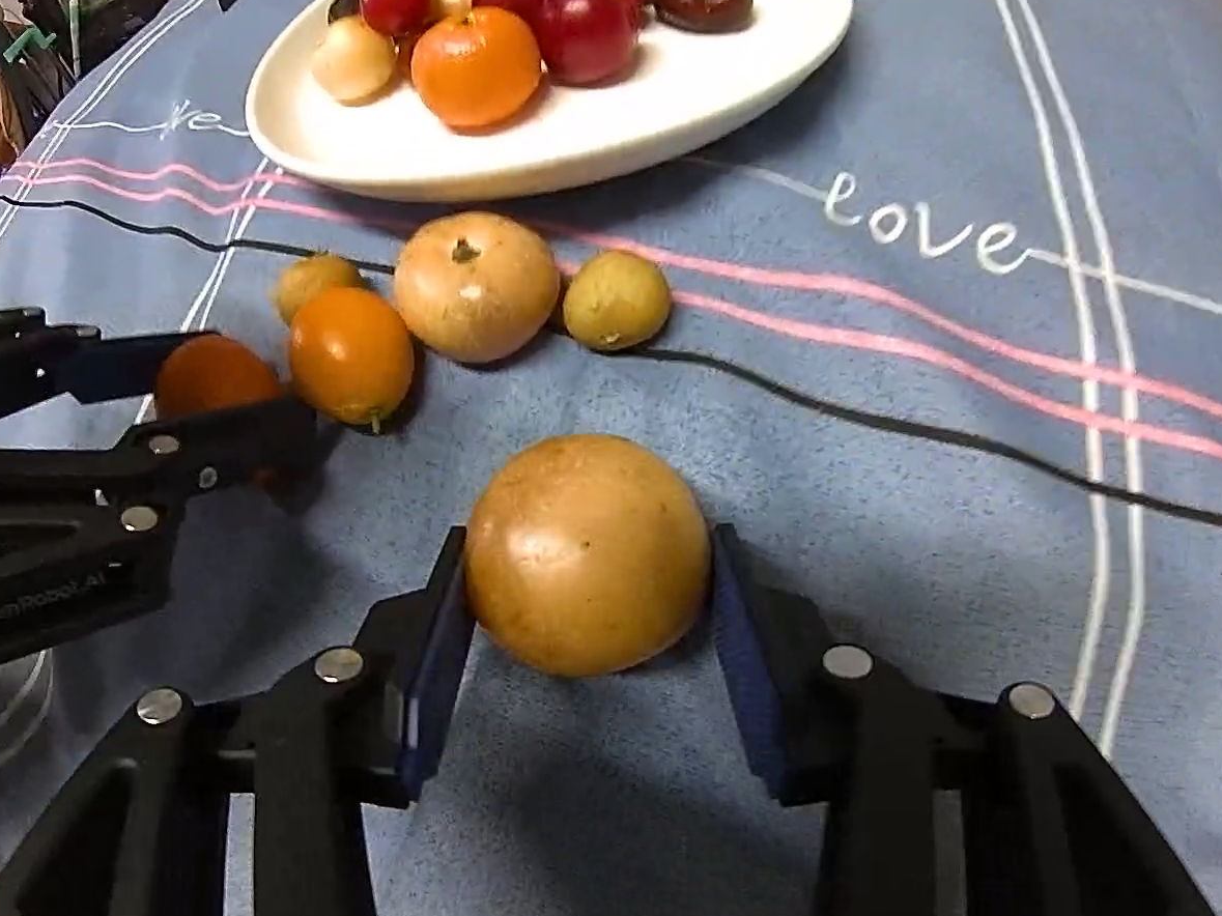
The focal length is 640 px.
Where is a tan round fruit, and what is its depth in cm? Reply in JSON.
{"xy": [585, 555], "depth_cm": 10.0}
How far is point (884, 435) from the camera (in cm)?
14.3
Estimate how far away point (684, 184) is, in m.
0.193
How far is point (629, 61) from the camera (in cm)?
22.6
